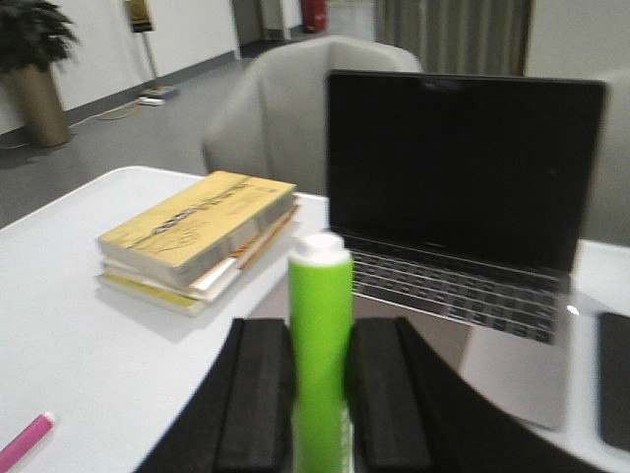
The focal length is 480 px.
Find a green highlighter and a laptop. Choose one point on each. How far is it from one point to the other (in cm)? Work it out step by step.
Green highlighter: at (320, 263), depth ≈ 10.0 cm
Laptop: at (458, 176), depth ≈ 55.7 cm
Difference across the image ≈ 17.8 cm
Depth difference = 55.7 − 10.0 = 45.7 cm
Straight-line distance = √(difference across the image² + depth difference²) = √(17.8² + 45.7²) = 49.0 cm
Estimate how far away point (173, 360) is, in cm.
48.6
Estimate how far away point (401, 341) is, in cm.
10.3
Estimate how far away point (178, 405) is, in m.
0.438
